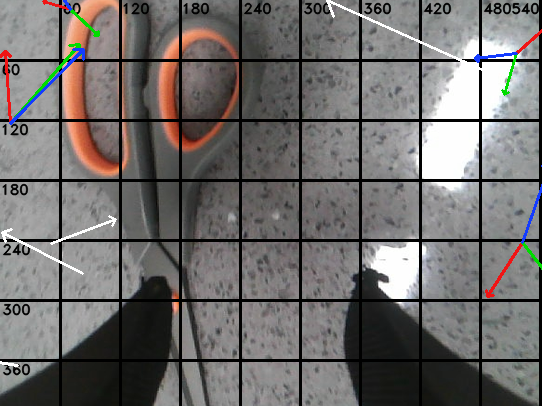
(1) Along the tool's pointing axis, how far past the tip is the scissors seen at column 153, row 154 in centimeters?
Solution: 6.7 cm
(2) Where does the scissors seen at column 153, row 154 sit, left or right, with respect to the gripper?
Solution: left
